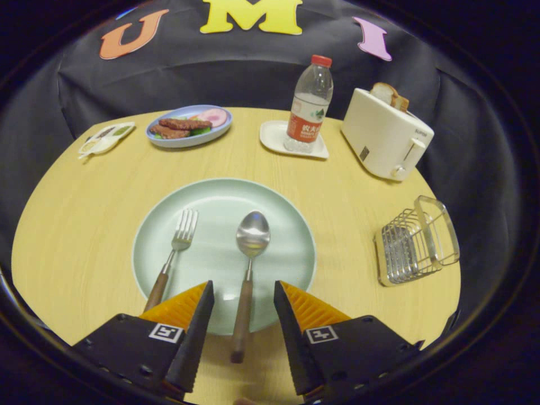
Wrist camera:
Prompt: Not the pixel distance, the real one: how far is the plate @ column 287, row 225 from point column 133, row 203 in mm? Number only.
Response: 236

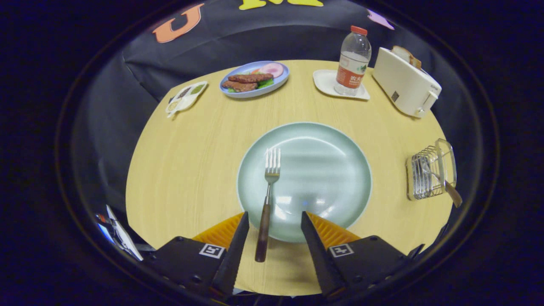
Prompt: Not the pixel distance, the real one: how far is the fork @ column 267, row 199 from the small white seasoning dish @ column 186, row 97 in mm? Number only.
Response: 470

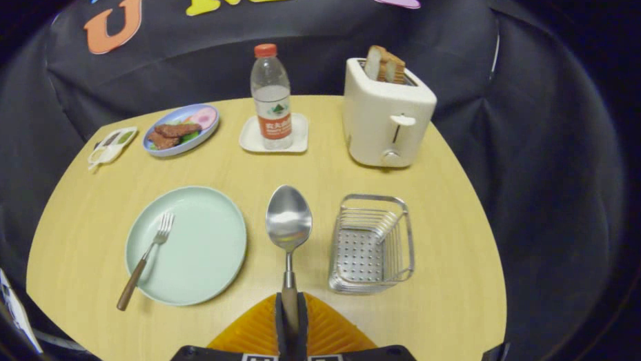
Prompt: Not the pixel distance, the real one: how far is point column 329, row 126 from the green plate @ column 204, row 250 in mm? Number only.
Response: 386

